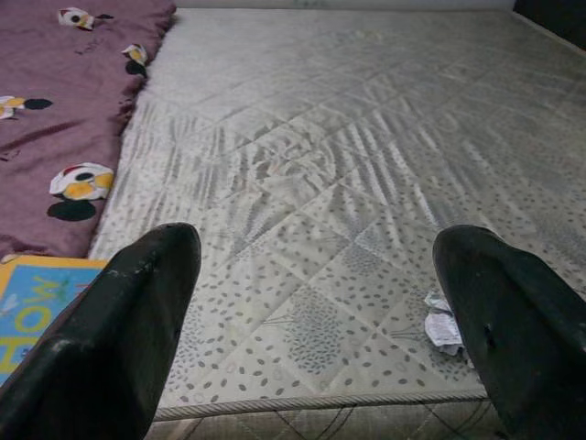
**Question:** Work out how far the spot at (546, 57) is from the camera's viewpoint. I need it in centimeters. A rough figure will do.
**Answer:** It's about 105 cm away.

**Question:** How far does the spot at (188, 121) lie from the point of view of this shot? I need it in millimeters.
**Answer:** About 733 mm.

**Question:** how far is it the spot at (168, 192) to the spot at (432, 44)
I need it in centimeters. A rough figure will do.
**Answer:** Somewhere around 94 cm.

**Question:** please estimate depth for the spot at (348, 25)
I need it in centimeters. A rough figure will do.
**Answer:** Roughly 119 cm.

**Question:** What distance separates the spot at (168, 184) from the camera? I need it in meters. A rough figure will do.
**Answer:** I'd estimate 0.59 m.

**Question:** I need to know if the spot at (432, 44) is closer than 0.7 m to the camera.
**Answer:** Nope.

